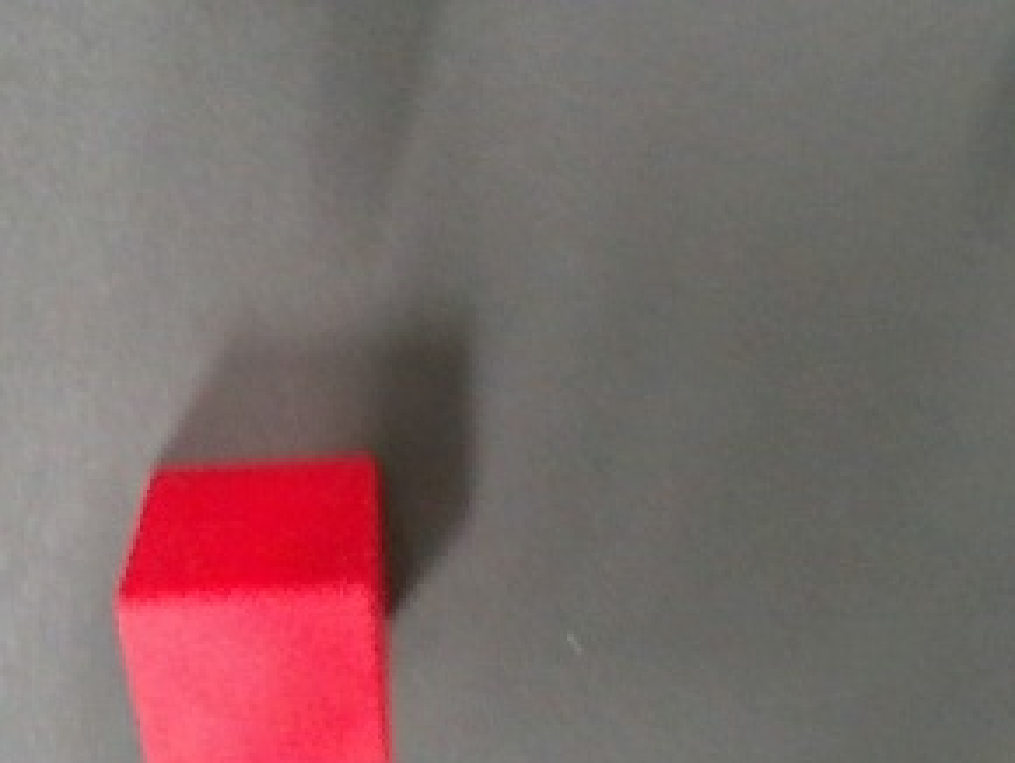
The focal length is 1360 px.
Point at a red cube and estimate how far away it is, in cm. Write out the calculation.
Position in the image: (250, 607)
Opposite edges: (119, 635), (384, 617)
Size in the image = √((384 - 119)² + (635 - 617)²) = 266 px
Actual size ≈ 3.6 cm
Distance = focal length × actual size / size in the image = 1360 × 3.6 / 266 = 18.4 cm
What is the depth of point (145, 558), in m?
0.189
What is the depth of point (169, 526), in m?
0.196
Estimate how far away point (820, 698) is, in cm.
23.8
